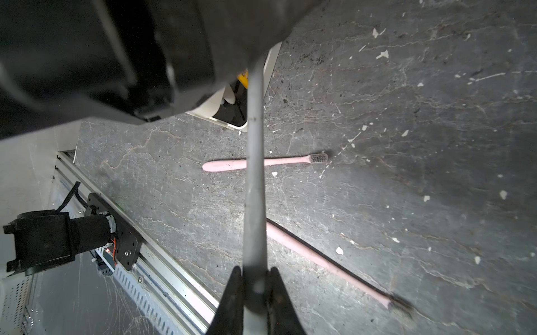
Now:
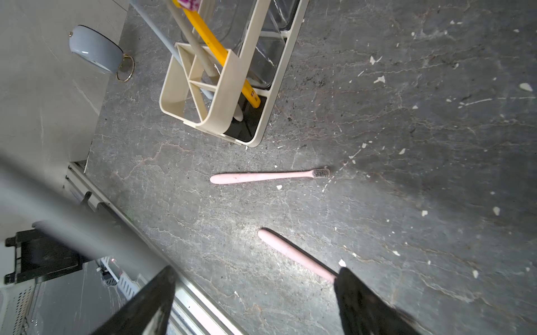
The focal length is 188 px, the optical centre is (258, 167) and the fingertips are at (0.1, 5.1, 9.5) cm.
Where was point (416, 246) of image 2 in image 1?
[417, 233]
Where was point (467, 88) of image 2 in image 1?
[478, 61]
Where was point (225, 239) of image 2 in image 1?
[219, 228]
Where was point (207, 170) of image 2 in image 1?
[199, 157]
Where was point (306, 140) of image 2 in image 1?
[303, 123]
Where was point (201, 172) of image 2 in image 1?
[193, 159]
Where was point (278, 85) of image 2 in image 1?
[272, 64]
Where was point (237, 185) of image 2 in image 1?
[231, 173]
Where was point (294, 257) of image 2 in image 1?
[290, 245]
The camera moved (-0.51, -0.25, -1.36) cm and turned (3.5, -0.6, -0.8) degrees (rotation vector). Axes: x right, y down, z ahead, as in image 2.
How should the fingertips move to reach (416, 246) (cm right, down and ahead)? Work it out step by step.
In image 1: (417, 233)
Lens distortion: small
Without the rotation = (417, 233) rotated by (-3.5, 0.6, 0.8) degrees = (423, 249)
Disparity in x = 423 - 416 = 7 px, too small to triangulate
Depth ≈ 19.1 cm
Right of the camera ≈ 16.1 cm
Down from the camera ≈ 7.5 cm
Offset = (right, down, depth) - fingertips = (16.1, 7.5, 19.1) - (0.1, 5.1, 9.5) = (16.0, 2.4, 9.6) cm
Would closing now pinch that exact spot? no
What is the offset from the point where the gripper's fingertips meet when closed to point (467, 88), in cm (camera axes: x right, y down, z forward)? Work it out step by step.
In image 1: (478, 61)
Lens distortion: small, but non-square pixels can throw off triangulation
Depth ≈ 18.3 cm
Right of the camera ≈ 20.3 cm
Down from the camera ≈ -7.2 cm
Offset = (right, down, depth) - fingertips = (20.3, -7.2, 18.3) - (0.1, 5.1, 9.5) = (20.2, -12.3, 8.8) cm
Would closing now pinch that exact spot? no
